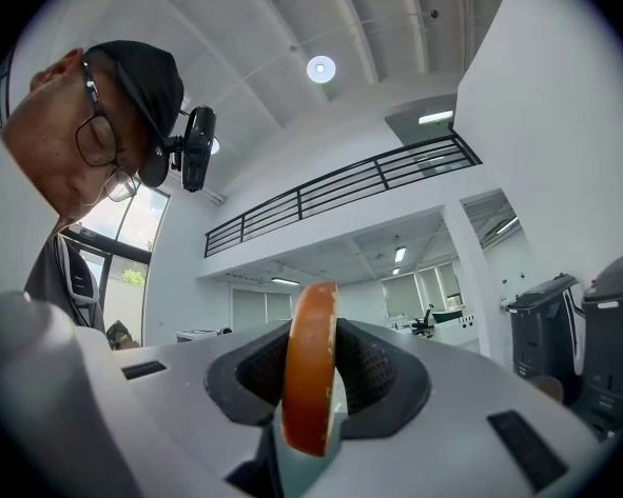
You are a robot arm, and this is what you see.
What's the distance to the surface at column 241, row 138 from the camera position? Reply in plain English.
It's roughly 3.66m from the lens.

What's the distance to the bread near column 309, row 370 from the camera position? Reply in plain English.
It's roughly 0.10m from the lens.

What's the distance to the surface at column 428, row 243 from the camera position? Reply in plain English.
It's roughly 3.67m from the lens.

